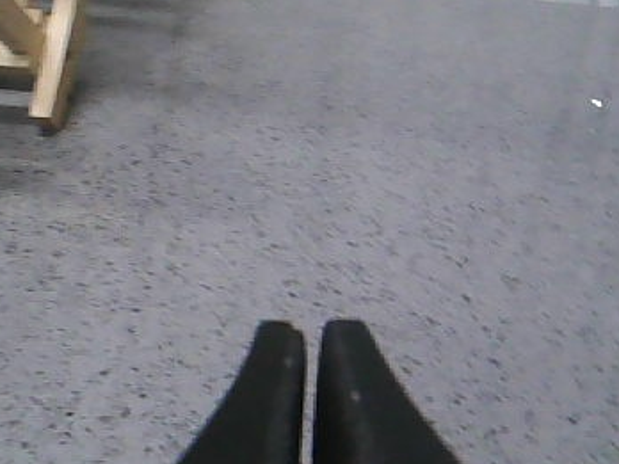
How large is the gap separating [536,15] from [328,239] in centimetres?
35.4

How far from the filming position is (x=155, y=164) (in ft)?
1.359

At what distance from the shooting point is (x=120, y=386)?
0.288 m

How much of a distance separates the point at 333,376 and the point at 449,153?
0.349 m

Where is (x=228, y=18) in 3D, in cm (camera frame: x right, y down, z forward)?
(-5.7, -14.8, 59.9)

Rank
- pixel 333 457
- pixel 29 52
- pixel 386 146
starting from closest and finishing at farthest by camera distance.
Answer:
1. pixel 333 457
2. pixel 29 52
3. pixel 386 146

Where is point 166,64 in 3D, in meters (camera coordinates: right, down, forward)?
(-0.086, -0.100, 0.519)

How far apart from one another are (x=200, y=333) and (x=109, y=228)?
0.079 metres

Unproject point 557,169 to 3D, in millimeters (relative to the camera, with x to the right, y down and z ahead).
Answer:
(121, -31, 428)

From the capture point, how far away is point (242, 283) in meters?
0.337

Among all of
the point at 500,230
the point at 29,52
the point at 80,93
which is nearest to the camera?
the point at 500,230

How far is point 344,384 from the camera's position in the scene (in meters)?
0.098

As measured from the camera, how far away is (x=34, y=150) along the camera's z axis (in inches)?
16.58

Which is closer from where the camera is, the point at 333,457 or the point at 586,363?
the point at 333,457

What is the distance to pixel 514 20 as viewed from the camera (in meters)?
0.622

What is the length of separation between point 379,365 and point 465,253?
26.6cm

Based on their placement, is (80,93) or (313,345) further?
(80,93)

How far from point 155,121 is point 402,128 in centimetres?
13.0

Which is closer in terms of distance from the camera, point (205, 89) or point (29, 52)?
point (29, 52)

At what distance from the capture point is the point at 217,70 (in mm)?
518

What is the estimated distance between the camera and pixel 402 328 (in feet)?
1.047

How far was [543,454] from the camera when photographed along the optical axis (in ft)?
0.892

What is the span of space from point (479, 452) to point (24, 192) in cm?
22.7
